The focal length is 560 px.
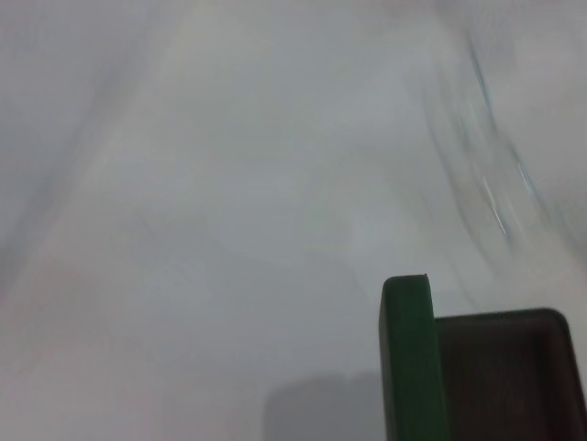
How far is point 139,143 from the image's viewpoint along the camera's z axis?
0.380m

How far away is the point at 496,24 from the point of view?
16.66 inches

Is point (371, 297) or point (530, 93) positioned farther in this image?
point (530, 93)

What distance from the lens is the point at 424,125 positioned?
383 mm

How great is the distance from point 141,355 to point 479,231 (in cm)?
21.0

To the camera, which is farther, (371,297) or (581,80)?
(581,80)

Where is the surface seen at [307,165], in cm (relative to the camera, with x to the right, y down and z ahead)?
(1.4, -3.8, 37.0)

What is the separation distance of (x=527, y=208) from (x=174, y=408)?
0.239 meters

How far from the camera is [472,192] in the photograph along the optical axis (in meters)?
0.355

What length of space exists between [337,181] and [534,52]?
182mm

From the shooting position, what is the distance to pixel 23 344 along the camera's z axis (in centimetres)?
30.9

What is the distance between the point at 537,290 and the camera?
1.053ft

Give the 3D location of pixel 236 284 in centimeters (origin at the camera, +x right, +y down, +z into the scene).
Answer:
(-3.0, 3.6, 33.2)

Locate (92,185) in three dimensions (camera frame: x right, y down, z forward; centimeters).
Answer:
(-12.7, -2.5, 36.5)

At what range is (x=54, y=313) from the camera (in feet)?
1.051

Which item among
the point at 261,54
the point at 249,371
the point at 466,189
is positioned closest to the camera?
the point at 249,371

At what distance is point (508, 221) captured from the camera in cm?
34.4

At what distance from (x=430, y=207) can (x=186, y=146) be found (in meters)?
0.166

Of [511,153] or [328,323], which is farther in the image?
[511,153]

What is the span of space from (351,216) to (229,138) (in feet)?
0.330

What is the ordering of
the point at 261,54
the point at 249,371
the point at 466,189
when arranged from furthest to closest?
the point at 261,54, the point at 466,189, the point at 249,371

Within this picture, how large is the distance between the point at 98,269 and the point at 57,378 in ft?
0.220

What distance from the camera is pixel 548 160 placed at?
0.367 m
